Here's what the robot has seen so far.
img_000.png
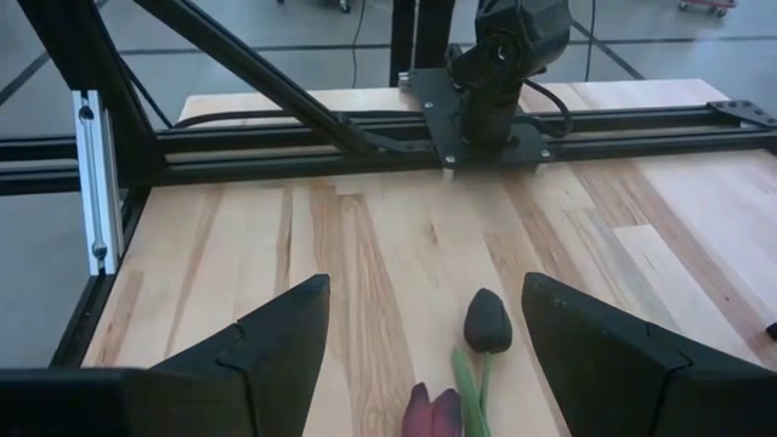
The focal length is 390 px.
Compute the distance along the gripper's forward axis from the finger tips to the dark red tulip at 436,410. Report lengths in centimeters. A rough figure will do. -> 10 centimeters
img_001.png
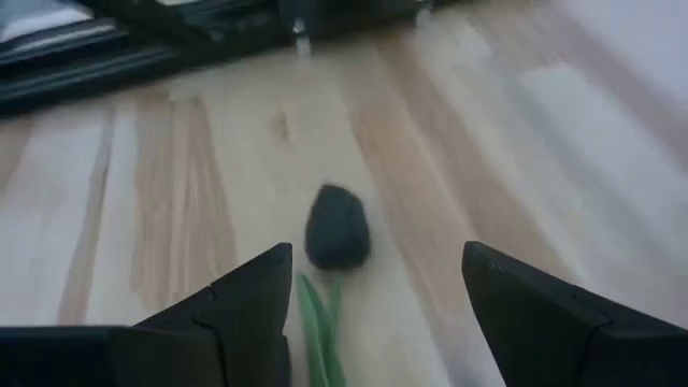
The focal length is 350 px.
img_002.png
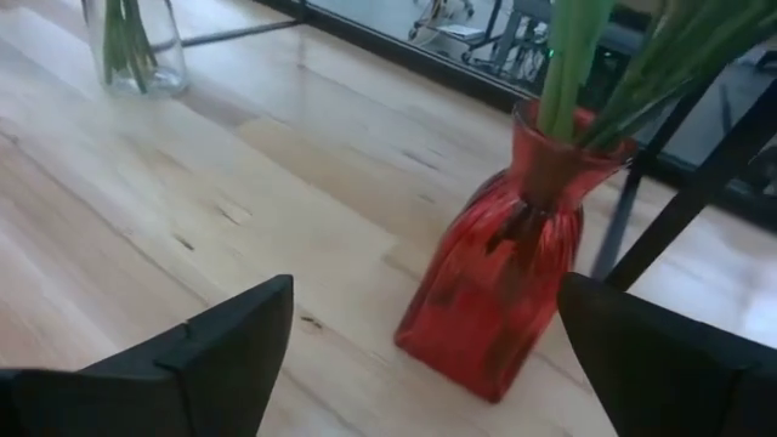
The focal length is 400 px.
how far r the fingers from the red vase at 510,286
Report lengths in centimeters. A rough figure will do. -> 4 centimeters
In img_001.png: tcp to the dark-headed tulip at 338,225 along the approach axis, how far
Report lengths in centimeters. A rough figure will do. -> 7 centimeters
